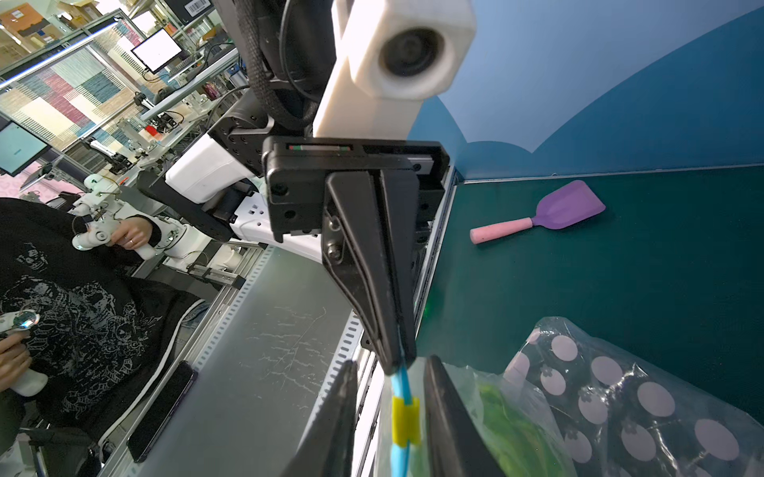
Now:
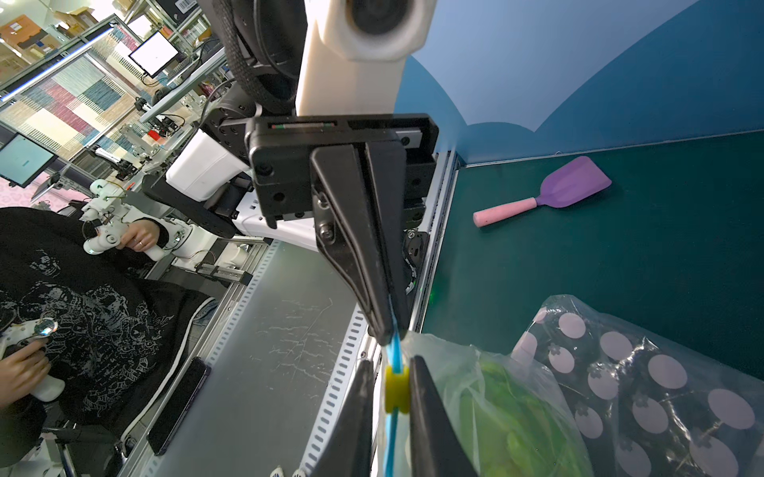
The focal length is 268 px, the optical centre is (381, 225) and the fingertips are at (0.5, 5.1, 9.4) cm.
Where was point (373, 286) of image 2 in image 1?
[382, 316]
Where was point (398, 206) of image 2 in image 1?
[410, 235]
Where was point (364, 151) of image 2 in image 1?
[379, 178]
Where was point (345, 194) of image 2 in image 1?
[359, 221]
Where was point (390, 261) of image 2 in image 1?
[400, 291]
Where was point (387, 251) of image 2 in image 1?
[398, 280]
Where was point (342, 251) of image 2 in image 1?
[348, 272]
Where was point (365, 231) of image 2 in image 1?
[377, 260]
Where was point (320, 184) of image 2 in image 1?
[333, 207]
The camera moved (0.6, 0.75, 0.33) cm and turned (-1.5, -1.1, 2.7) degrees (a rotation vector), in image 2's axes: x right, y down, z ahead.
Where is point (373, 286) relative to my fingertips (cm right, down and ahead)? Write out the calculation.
Match in image 1: (382, 316)
Lens distortion: small, but non-square pixels can throw off triangulation
Estimated depth: about 11.5 cm
Right of the camera = (x - centre x) * depth / focal length = (373 - 381) * 11.5 / 268 = -0.3 cm
Down from the camera = (y - centre y) * depth / focal length = (286 - 225) * 11.5 / 268 = 2.6 cm
Offset = (right, down, depth) - fingertips = (-0.3, 2.6, 11.5) - (0.5, 5.1, 9.4) = (-0.8, -2.5, 2.1) cm
Between the fingers? no
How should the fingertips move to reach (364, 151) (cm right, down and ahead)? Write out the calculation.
Match in image 1: (379, 178)
Lens distortion: small, but non-square pixels can throw off triangulation
Estimated depth: about 12.3 cm
Right of the camera: about -0.8 cm
Down from the camera: about -3.1 cm
Offset = (right, down, depth) - fingertips = (-0.8, -3.1, 12.3) - (0.5, 5.1, 9.4) = (-1.3, -8.2, 2.9) cm
Between the fingers? no
